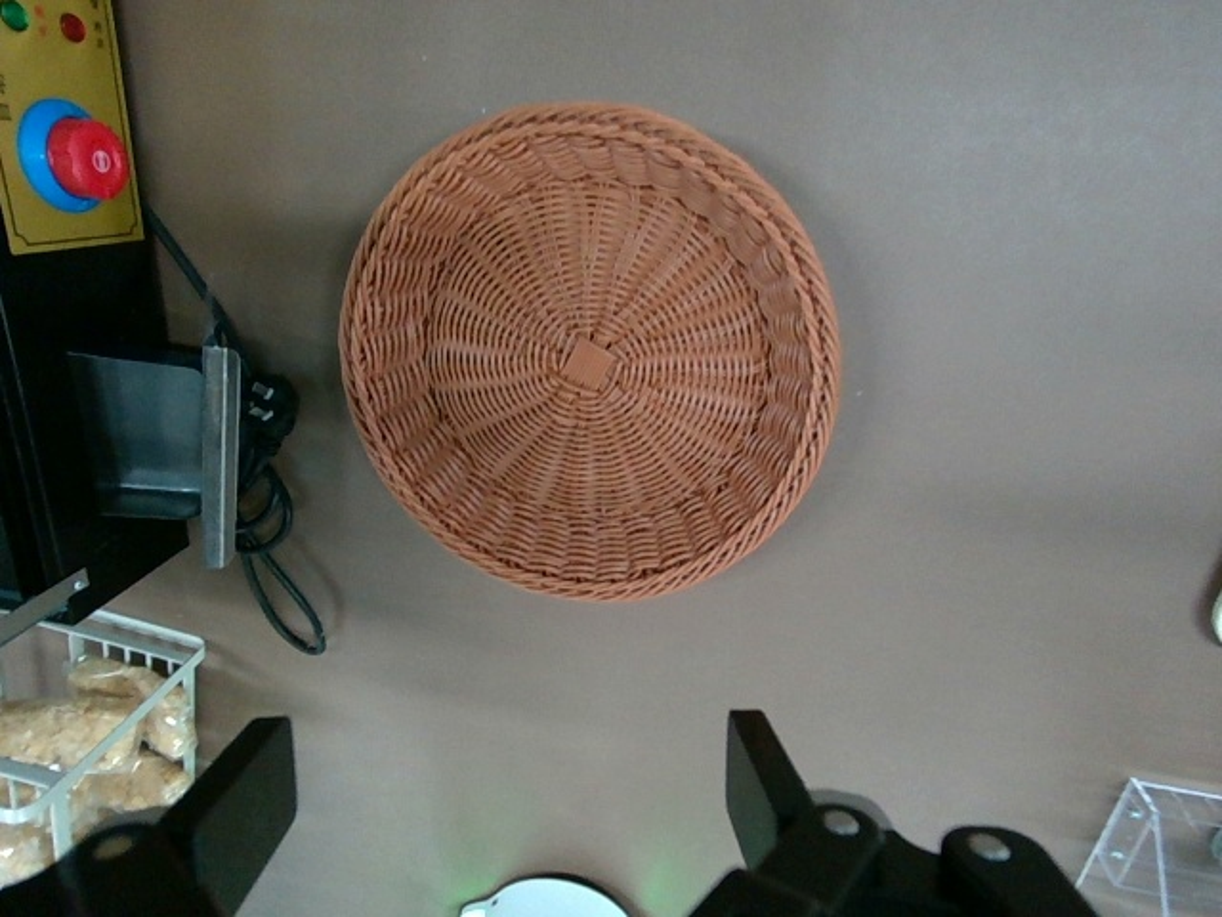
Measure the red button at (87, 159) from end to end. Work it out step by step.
Actual size ≈ 4.1 cm
Opposite edges: (87, 119), (87, 197)
Apparent size = 197 - 119 = 78 px
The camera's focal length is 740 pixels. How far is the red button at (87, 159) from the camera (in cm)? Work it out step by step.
Distance from the camera = focal length * actual size / apparent size = 740 * 4.1 / 78 = 38.9 cm
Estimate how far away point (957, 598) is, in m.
0.504
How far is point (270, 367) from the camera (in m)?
0.515
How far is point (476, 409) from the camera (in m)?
0.489
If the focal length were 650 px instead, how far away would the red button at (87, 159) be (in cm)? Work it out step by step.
Distance from the camera = focal length * actual size / apparent size = 650 * 4.1 / 78 = 34.2 cm
